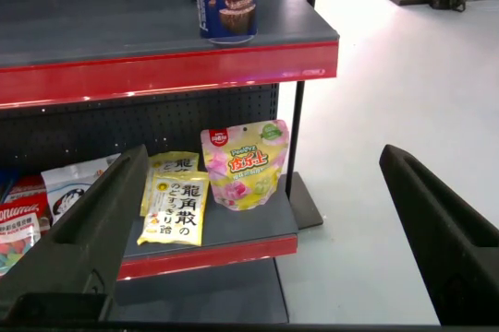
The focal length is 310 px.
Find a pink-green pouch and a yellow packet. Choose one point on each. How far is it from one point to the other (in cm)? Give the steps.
Pink-green pouch: pixel (242, 165), depth ≈ 62.2 cm
Yellow packet: pixel (176, 207), depth ≈ 67.2 cm
Gap across the image ≈ 17.3 cm
Depth gap = 67.2 − 62.2 = 5.0 cm
Distance = √(gap across the image² + depth gap²) = √(17.3² + 5.0²) = 18.0 cm
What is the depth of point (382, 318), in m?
1.056
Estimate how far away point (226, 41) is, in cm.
32.6
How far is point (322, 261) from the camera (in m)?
1.195
